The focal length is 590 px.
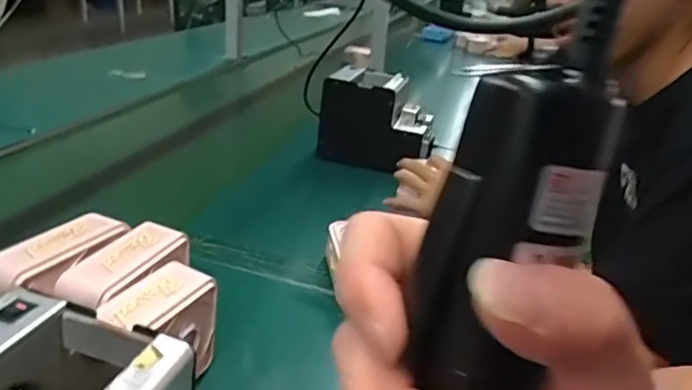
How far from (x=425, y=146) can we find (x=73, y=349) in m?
0.88

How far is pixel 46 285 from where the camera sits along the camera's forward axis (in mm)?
474

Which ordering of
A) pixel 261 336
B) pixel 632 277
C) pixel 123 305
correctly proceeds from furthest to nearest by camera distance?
pixel 632 277, pixel 261 336, pixel 123 305

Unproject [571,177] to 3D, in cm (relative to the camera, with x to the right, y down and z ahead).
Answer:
(5.4, -0.4, 14.0)

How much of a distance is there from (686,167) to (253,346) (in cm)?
44.8

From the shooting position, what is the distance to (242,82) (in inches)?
73.37

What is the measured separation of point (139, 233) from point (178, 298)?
10.1 centimetres

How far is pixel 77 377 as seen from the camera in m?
0.36

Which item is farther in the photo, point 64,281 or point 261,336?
point 261,336

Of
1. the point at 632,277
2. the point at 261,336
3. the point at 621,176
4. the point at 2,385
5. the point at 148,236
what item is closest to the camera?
the point at 2,385

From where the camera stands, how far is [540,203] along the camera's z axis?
0.14 meters

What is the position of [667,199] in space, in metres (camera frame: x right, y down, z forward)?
(0.311, 0.005, 0.569)

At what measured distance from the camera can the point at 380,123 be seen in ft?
3.16

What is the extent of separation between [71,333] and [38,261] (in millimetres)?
156

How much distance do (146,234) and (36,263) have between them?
0.09 meters

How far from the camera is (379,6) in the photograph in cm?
181.7

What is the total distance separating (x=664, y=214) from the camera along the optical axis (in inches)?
22.80

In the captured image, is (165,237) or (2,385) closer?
(2,385)

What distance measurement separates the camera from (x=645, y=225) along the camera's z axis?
589 millimetres

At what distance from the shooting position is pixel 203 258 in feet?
2.22

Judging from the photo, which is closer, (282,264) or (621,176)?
(282,264)

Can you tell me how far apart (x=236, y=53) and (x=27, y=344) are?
145.1cm

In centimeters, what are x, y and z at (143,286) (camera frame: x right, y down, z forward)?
(-15.6, 7.0, 45.1)
